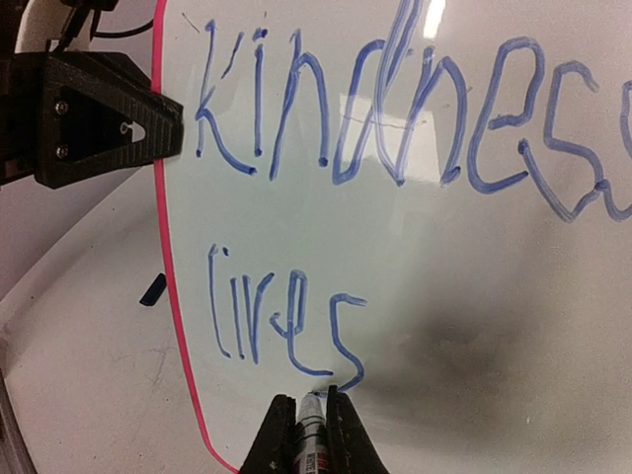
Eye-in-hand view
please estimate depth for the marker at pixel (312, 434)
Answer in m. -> Approximately 0.070 meters.
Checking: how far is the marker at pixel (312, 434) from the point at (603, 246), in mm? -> It's about 101 millimeters.
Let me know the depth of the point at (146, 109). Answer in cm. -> I'd say 12.4 centimeters.
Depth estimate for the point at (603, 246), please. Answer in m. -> It's about 0.078 meters away.
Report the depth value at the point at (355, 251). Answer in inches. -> The depth is 4.5 inches.
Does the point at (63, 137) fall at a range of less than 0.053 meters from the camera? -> no
